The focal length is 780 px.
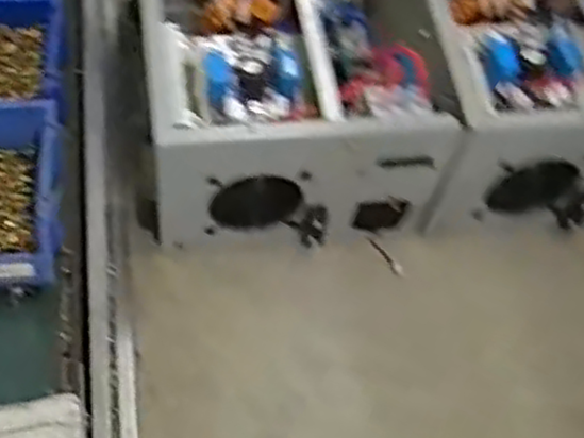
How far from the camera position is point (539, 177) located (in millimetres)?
770

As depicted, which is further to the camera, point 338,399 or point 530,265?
point 530,265

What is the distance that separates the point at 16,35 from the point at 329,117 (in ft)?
1.325

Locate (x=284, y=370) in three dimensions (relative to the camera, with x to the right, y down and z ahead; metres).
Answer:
(-0.007, 0.140, 0.712)

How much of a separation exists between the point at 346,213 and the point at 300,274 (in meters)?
0.075

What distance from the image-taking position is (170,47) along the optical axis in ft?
2.411

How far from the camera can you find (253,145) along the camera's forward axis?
66.1 centimetres

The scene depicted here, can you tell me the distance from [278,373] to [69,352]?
0.633ft

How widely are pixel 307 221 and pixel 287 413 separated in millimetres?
183

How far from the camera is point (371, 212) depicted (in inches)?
30.15

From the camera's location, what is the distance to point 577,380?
772 millimetres

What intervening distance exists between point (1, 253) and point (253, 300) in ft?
0.786

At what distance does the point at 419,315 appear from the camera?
77.9 cm

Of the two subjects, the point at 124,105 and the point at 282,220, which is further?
the point at 124,105

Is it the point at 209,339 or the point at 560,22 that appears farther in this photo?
the point at 560,22

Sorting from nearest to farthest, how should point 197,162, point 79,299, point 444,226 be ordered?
point 197,162 → point 79,299 → point 444,226

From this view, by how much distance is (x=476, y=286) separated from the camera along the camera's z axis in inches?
31.68

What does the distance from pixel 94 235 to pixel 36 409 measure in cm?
20.3

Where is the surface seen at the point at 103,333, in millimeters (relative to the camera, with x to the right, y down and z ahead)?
(-181, 110, 732)

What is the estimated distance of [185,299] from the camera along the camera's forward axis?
29.15 inches

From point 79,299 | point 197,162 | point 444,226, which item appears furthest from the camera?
point 444,226

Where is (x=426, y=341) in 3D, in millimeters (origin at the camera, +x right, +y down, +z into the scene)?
(130, 120, 767)

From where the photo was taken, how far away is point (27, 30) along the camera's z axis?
86.0 cm
